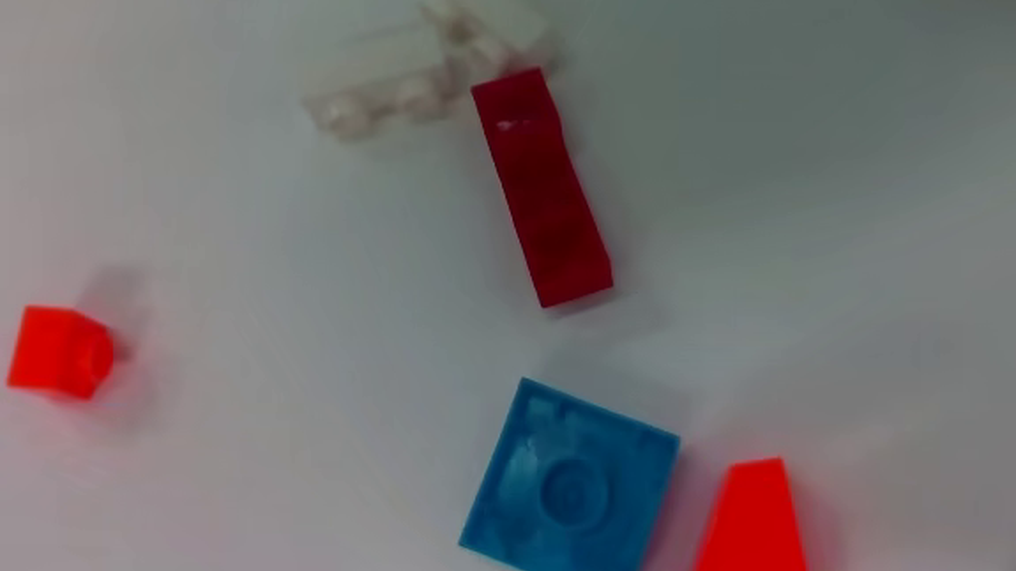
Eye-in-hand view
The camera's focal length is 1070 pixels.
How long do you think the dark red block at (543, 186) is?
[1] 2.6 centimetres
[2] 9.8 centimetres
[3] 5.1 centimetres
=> 3
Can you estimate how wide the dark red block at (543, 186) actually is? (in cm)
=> 1.5 centimetres.
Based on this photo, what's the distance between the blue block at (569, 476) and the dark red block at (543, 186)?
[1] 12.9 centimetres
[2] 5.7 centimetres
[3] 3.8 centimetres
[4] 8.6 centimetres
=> 2
